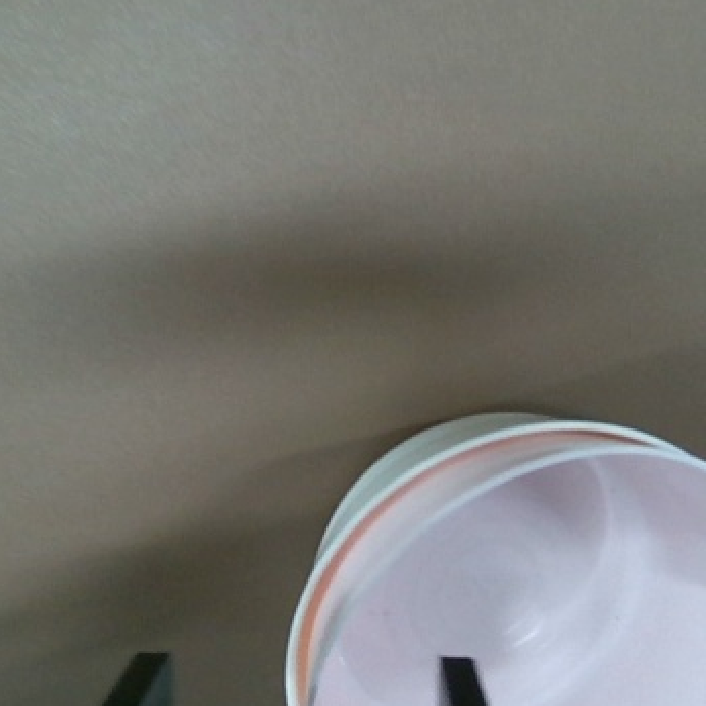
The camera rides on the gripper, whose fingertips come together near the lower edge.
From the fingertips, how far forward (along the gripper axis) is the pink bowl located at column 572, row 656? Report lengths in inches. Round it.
2 inches
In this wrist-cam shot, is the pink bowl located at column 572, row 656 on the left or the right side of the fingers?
right
